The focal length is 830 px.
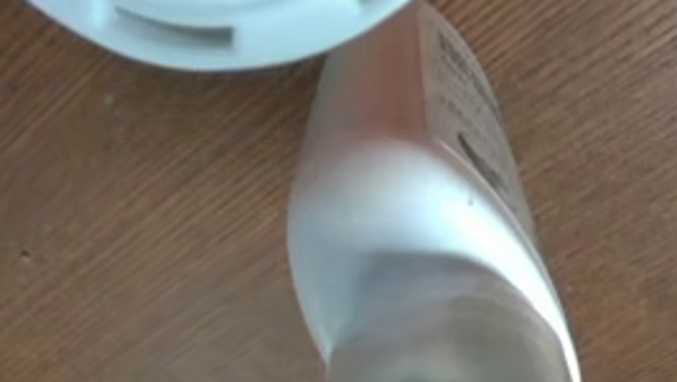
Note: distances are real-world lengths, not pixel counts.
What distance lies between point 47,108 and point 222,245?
0.05m

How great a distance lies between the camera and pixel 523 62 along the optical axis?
0.19 metres

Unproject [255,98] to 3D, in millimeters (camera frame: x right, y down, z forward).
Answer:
(-19, -22, 200)

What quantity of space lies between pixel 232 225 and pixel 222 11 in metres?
0.17

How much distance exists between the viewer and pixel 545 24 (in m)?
0.18

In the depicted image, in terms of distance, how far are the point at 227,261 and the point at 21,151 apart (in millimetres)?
58

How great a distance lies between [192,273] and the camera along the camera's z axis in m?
0.23

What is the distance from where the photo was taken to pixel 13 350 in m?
0.25

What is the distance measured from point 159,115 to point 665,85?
12.1 cm

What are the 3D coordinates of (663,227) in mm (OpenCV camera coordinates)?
(82, 9, 202)

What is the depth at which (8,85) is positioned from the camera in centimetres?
20.7

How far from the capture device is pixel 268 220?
215 mm

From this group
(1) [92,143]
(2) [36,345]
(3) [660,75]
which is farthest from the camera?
(2) [36,345]

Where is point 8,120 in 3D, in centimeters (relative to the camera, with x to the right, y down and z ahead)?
(-8.0, -1.7, 21.2)

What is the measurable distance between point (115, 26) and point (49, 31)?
0.518 feet

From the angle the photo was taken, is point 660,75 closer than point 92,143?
Yes

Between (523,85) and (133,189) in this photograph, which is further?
(133,189)

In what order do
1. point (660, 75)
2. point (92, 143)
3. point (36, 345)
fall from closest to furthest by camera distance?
point (660, 75)
point (92, 143)
point (36, 345)

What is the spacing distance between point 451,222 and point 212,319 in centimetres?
14.0

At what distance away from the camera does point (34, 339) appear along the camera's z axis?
0.24 m

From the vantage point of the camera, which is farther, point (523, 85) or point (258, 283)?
point (258, 283)

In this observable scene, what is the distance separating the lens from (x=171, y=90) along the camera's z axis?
20.2cm

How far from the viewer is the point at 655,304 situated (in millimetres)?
213
